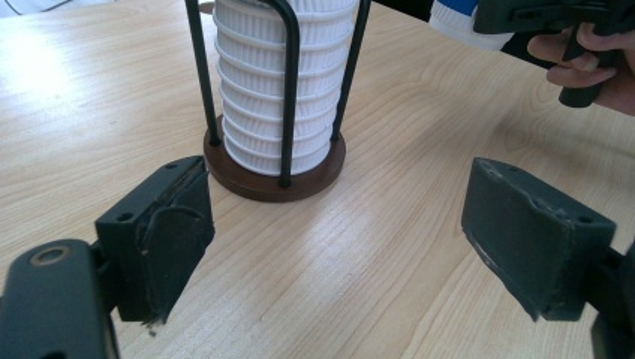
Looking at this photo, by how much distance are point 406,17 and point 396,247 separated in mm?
462

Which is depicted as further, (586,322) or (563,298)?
(586,322)

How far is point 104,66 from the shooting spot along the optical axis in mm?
314

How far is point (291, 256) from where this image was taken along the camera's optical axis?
193 mm

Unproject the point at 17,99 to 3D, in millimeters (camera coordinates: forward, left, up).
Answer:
(262, 243, 65)

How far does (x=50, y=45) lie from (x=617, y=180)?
560mm

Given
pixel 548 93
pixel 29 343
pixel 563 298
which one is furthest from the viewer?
pixel 548 93

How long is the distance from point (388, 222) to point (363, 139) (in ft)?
0.288

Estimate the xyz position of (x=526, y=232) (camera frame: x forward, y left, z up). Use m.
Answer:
(0.077, -0.051, -0.013)

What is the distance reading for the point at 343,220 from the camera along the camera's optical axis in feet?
0.713

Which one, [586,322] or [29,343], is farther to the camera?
[586,322]

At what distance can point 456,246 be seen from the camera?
8.42 inches

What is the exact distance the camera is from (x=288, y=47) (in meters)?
0.148

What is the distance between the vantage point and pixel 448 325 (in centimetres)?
17.6

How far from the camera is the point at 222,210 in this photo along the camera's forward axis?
211 mm

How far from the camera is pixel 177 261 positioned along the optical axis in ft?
0.269

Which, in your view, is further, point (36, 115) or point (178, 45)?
point (178, 45)

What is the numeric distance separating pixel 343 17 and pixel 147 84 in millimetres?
221

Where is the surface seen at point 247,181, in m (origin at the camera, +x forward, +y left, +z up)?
(0.216, 0.045, -0.002)

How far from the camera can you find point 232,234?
0.653ft

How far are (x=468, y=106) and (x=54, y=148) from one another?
37.5 centimetres

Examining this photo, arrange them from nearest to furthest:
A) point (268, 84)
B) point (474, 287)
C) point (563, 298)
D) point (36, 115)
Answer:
point (563, 298)
point (268, 84)
point (474, 287)
point (36, 115)

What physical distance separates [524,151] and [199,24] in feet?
0.965
